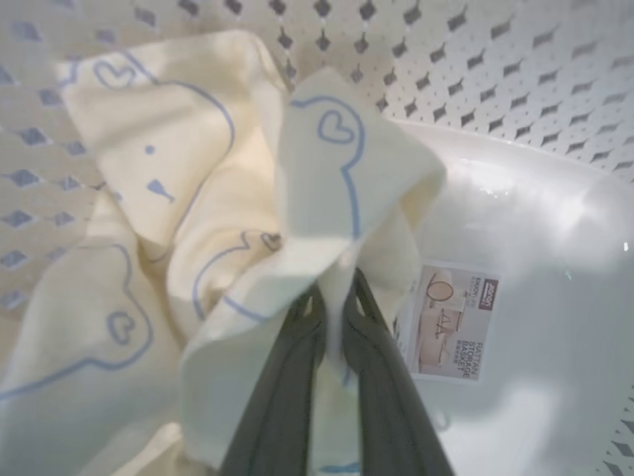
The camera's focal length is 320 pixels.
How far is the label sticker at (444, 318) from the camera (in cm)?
17.2
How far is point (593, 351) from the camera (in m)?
0.143
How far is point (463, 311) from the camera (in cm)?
17.0
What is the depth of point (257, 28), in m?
0.106
